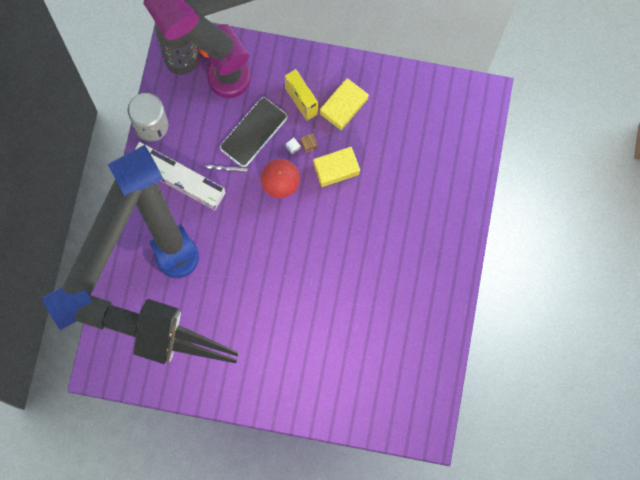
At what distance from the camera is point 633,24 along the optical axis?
3.636 m

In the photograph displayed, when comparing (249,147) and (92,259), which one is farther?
(249,147)

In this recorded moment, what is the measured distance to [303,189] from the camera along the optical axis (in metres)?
2.627

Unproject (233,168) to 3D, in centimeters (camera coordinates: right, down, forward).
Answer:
(-18.5, -15.3, 262.6)

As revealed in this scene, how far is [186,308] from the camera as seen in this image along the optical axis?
2.563 metres

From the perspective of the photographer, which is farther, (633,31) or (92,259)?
(633,31)

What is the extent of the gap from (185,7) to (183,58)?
1.370 feet

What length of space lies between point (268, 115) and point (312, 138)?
11.3 cm

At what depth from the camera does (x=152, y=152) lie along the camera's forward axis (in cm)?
259.8

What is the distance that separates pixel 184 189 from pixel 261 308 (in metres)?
0.298

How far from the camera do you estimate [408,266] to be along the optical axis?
2591mm

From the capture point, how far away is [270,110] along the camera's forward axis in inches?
104.64

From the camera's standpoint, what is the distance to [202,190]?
258.0 cm

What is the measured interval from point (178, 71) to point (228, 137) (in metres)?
0.183

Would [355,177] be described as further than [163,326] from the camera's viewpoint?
Yes

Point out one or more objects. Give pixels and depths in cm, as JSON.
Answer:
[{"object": "sponge", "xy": [336, 167], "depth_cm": 259.7}, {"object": "can", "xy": [148, 117], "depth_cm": 254.3}]

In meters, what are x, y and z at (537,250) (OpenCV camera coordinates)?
(0.616, 0.030, 3.472)

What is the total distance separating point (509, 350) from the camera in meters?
3.405
